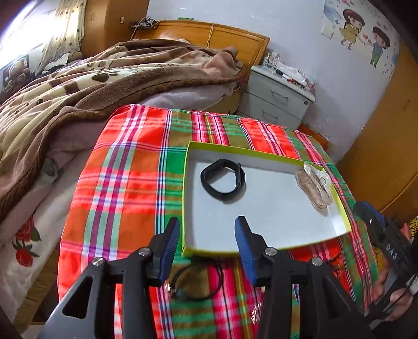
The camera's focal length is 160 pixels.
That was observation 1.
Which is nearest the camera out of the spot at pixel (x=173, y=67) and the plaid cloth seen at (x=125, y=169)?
The plaid cloth seen at (x=125, y=169).
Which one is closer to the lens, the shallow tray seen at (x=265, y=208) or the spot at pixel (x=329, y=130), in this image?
The shallow tray seen at (x=265, y=208).
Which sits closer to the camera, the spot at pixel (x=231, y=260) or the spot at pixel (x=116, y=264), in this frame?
The spot at pixel (x=116, y=264).
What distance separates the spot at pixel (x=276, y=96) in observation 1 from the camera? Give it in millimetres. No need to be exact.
752 mm.
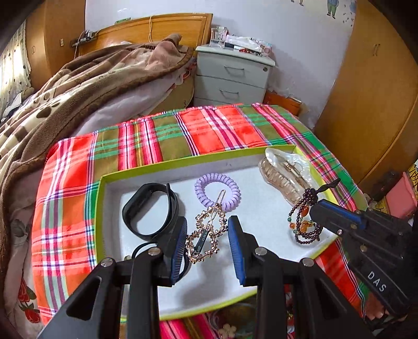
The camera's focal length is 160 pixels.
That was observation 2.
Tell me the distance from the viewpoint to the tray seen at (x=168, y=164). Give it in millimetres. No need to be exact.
176 mm.
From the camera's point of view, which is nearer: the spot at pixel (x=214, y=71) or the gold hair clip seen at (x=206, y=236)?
The gold hair clip seen at (x=206, y=236).
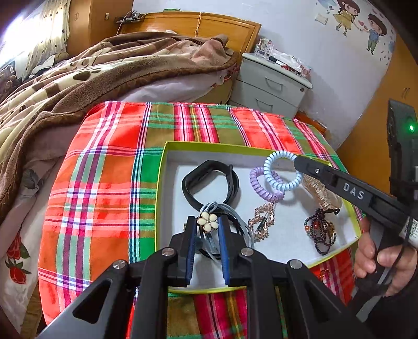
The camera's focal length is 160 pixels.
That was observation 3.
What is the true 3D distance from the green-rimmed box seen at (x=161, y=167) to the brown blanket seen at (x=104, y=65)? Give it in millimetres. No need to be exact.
717 mm.
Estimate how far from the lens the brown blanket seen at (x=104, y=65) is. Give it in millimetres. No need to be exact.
470 mm.
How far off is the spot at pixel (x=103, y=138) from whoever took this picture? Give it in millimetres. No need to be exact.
188 mm.
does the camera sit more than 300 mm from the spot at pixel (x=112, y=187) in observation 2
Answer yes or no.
No.
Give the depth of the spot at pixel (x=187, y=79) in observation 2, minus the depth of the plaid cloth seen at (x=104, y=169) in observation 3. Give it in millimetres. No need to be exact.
555 mm.
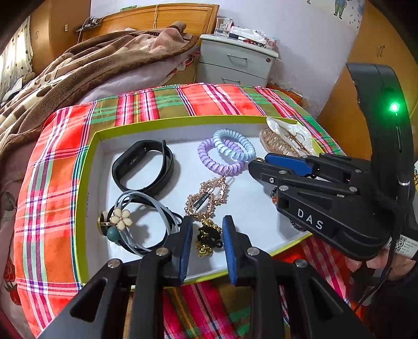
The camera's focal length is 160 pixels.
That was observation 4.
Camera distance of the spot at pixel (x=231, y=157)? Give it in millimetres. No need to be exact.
179 mm.
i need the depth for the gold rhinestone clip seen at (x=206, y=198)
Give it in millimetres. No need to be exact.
145 mm.
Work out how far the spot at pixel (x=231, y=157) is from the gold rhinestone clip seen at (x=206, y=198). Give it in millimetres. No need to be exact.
61 mm.
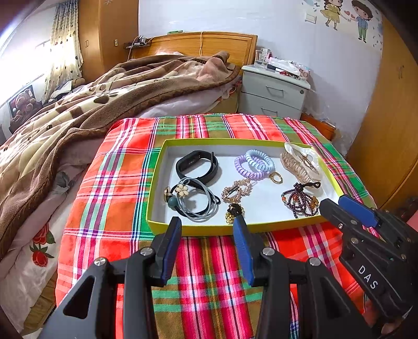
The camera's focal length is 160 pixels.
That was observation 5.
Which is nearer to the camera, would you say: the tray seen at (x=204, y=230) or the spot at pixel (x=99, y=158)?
The tray seen at (x=204, y=230).
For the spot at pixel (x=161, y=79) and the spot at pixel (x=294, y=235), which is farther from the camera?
The spot at pixel (x=161, y=79).
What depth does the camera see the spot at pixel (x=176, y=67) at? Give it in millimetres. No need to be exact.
882 mm.
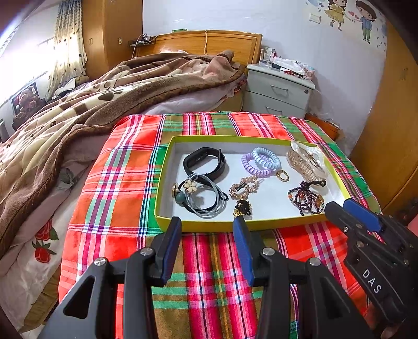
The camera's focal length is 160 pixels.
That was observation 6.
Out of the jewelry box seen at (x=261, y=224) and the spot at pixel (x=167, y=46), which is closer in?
The jewelry box seen at (x=261, y=224).
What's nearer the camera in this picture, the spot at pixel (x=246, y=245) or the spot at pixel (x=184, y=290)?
The spot at pixel (x=246, y=245).
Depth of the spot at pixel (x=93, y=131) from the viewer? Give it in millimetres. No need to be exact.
340 mm.
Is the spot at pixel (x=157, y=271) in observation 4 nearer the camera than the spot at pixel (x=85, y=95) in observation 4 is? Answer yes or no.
Yes.
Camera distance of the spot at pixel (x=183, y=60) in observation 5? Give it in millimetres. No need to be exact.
904 mm.
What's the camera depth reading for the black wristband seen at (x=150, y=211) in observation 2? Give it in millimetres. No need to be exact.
168 mm.
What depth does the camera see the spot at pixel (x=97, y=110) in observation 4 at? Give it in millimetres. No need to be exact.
198 mm.
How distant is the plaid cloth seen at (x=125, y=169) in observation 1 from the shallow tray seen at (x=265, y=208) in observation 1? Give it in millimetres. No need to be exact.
202 mm.
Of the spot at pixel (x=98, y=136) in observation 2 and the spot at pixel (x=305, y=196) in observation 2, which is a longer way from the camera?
The spot at pixel (x=98, y=136) in observation 2.
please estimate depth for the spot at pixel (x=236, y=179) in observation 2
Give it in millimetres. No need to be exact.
206 mm.
